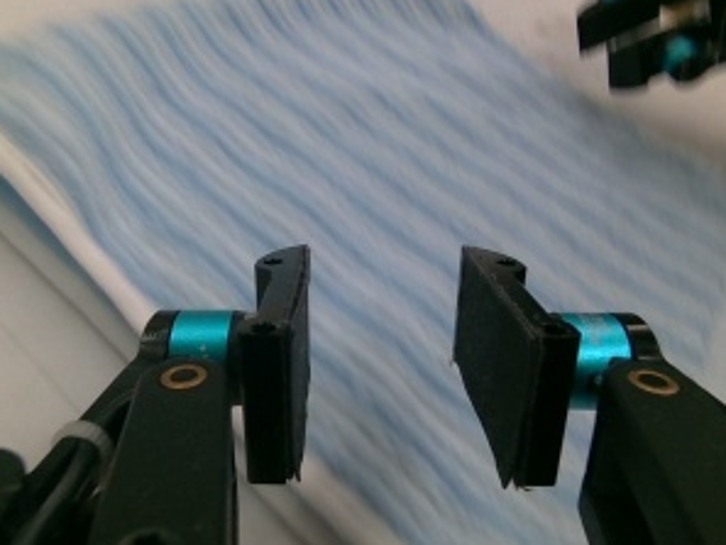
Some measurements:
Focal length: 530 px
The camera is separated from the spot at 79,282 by 13.9cm.
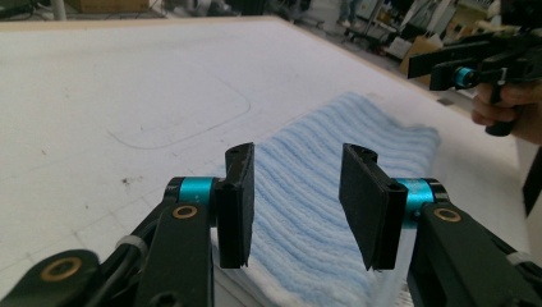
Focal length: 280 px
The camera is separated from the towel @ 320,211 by 20.9cm.
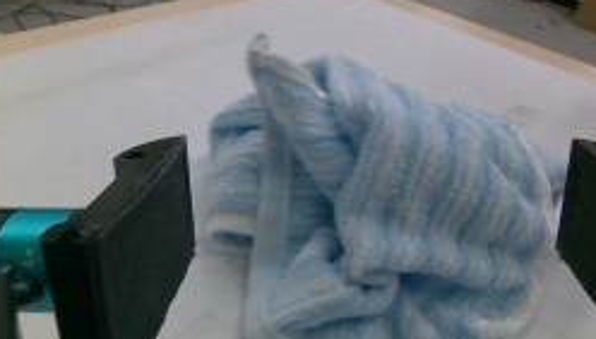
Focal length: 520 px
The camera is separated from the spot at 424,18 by 57.1cm.
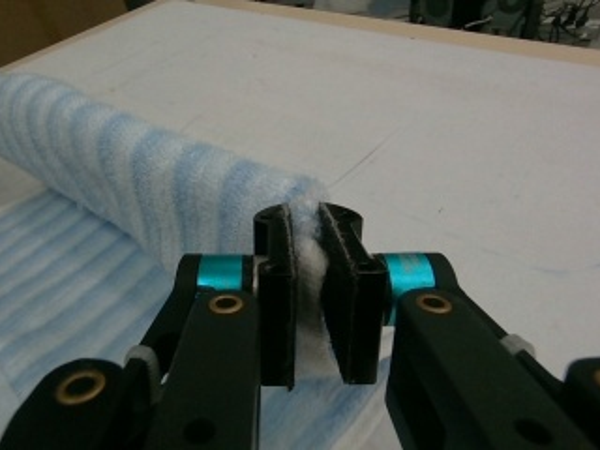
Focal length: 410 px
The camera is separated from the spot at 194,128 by 31.4cm.
